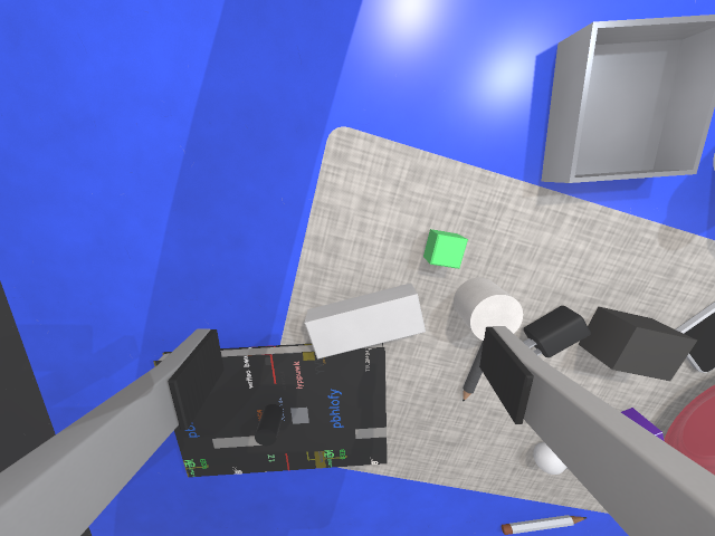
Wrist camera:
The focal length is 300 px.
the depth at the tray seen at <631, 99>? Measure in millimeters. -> ~243 millimeters
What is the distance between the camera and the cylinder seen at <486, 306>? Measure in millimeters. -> ~251 millimeters
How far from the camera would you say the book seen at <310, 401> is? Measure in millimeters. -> ~306 millimeters
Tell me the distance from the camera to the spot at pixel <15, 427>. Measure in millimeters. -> ~1112 millimeters
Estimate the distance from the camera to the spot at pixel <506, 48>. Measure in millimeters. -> ~231 millimeters
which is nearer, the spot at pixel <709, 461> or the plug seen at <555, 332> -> The plug seen at <555, 332>
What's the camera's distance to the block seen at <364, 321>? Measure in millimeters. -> ~265 millimeters
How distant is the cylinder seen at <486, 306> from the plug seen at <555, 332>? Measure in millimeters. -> ~85 millimeters
